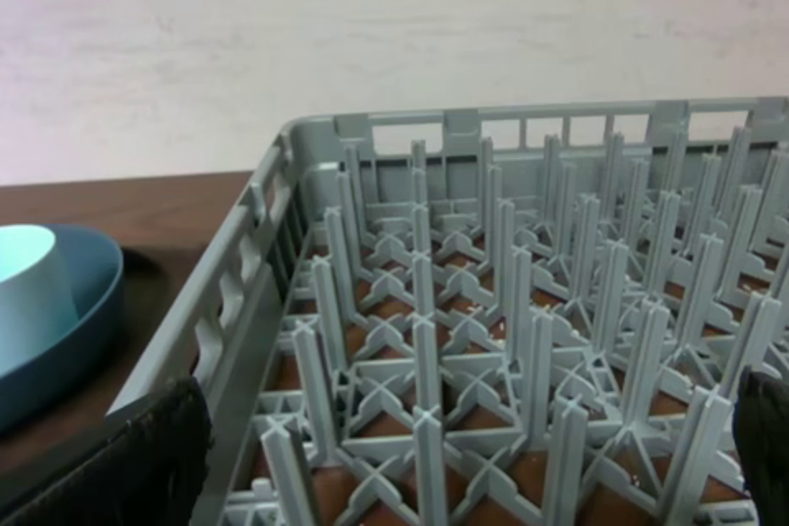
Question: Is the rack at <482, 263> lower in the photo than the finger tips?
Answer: no

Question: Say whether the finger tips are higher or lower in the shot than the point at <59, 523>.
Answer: higher

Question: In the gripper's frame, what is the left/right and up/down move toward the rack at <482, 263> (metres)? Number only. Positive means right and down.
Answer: (+0.015, +0.122)

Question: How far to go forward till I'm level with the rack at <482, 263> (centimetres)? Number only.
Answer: 28.6

